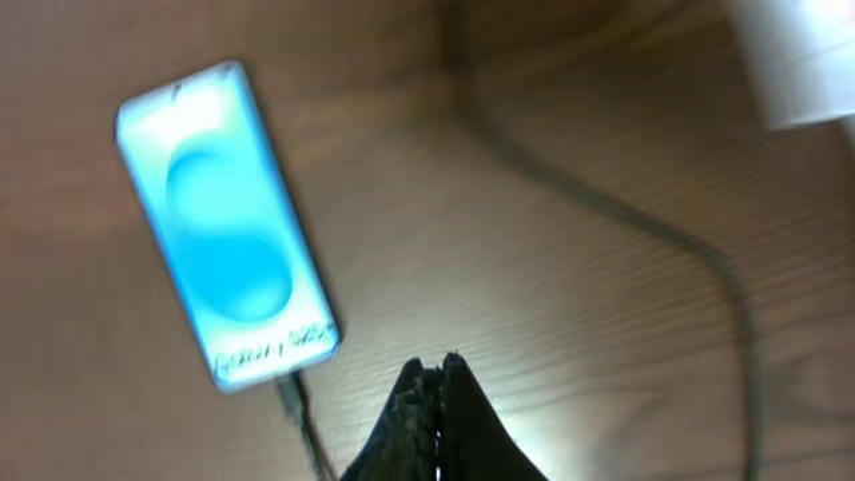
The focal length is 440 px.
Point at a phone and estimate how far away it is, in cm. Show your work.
Pixel: (194, 142)
Edge pixels: (172, 83), (281, 375)
Apparent size = sqrt((281 - 172)^2 + (375 - 83)^2) = 312 px
Actual size: about 16.5 cm
Distance from the camera = focal length * actual size / apparent size = 440 * 16.5 / 312 = 23.3 cm
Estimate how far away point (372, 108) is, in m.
0.224
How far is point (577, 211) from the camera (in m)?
0.223
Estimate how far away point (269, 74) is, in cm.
22.5
